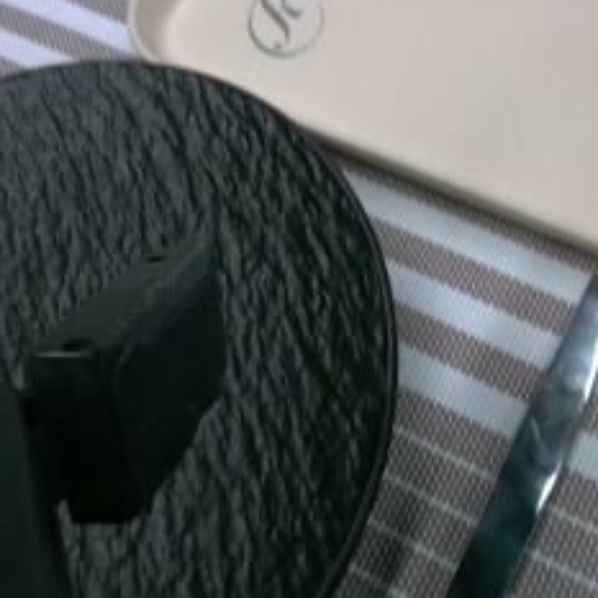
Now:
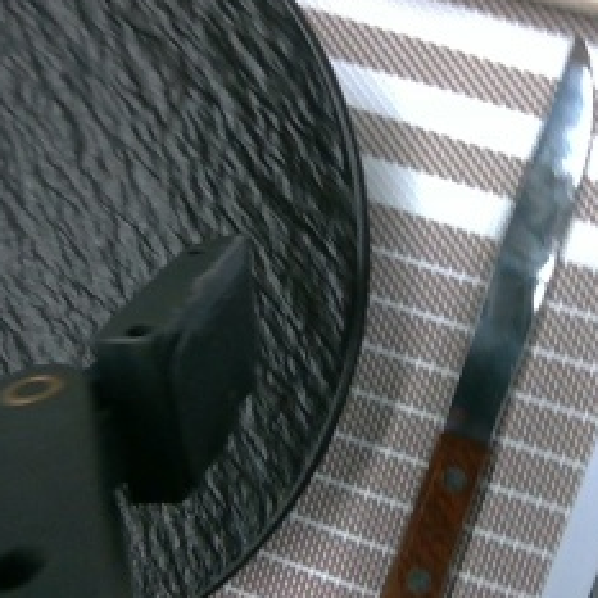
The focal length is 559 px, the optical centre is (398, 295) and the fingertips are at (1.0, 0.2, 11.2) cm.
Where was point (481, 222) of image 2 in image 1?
[495, 418]
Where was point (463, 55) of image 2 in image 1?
[495, 272]
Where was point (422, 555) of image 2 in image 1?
out of view
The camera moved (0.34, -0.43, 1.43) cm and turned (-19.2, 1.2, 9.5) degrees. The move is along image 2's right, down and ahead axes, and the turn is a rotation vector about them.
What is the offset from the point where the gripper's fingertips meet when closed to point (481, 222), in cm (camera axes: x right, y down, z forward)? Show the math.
In image 1: (495, 418)
Lens distortion: small
With the camera's turn undone = (495, 418) rotated by (19.2, -1.2, -9.5) degrees = (485, 213)
Disparity in y = 213 - 222 = -9 px, too small to triangulate
Depth ≈ 14.7 cm
Right of the camera = (x - centre x) · depth / focal length = (481 - 398) · 14.7 / 559 = 2.2 cm
Down from the camera = (y - centre y) · depth / focal length = (222 - 295) · 14.7 / 559 = -1.9 cm
Offset = (right, down, depth) - fingertips = (2.2, -1.9, 14.7) - (1.0, 0.2, 11.2) = (1.2, -2.1, 3.5) cm
Between the fingers? no
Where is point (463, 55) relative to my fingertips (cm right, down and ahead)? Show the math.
In image 1: (495, 272)
Lens distortion: small
With the camera's turn undone = (495, 272) rotated by (19.2, -1.2, -9.5) degrees = (468, 59)
Disparity in x = 468 - 463 = 5 px, too small to triangulate
Depth ≈ 14.8 cm
Right of the camera = (x - centre x) · depth / focal length = (463 - 398) · 14.8 / 559 = 1.7 cm
Down from the camera = (y - centre y) · depth / focal length = (55 - 295) · 14.8 / 559 = -6.4 cm
Offset = (right, down, depth) - fingertips = (1.7, -6.4, 14.8) - (1.0, 0.2, 11.2) = (0.7, -6.6, 3.6) cm
Between the fingers? no
